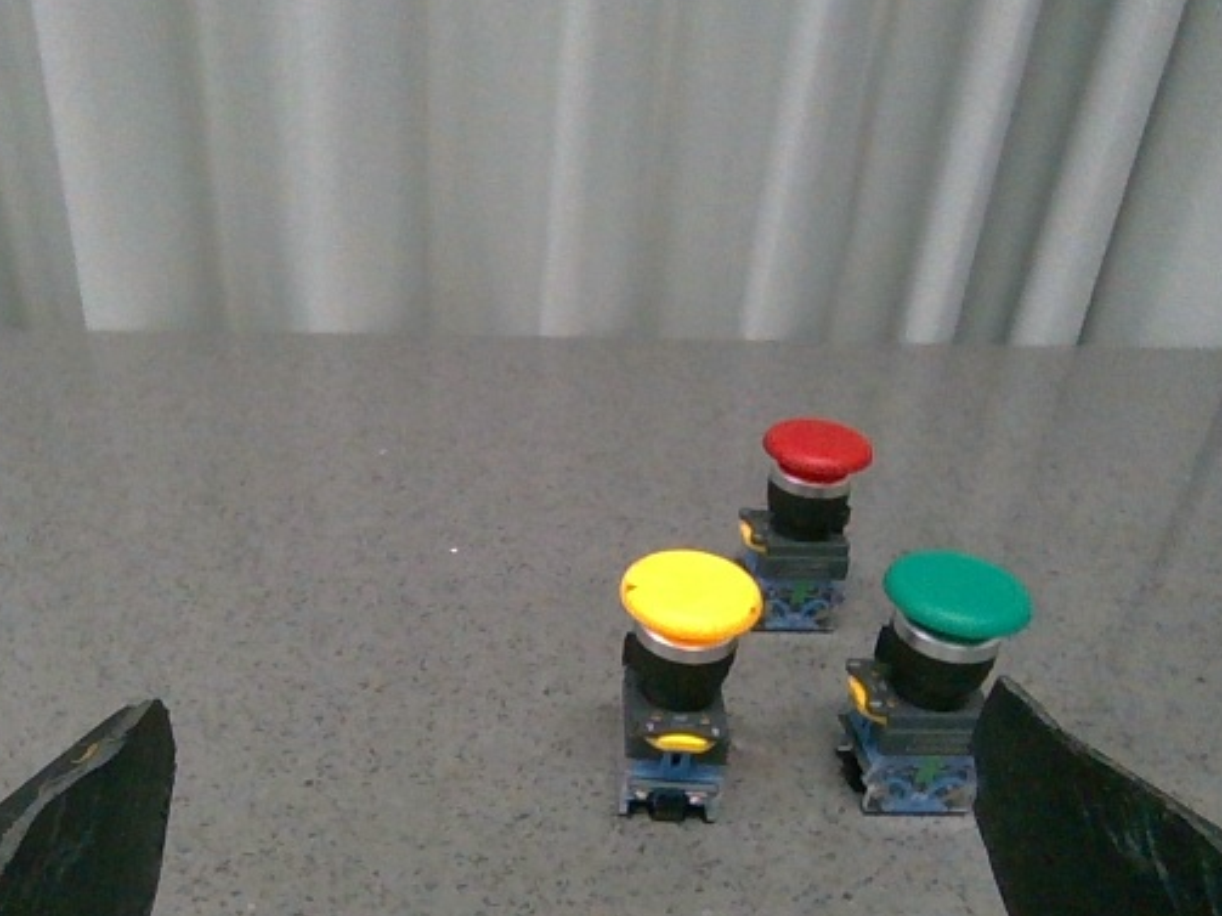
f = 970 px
What distance separates the green button at pixel column 968, row 601 from the camera? Reply in plain English.

Close to 0.263 m.

0.083 m wide hole, the yellow button at pixel column 688, row 596 pass or not
Reply YES or NO.

YES

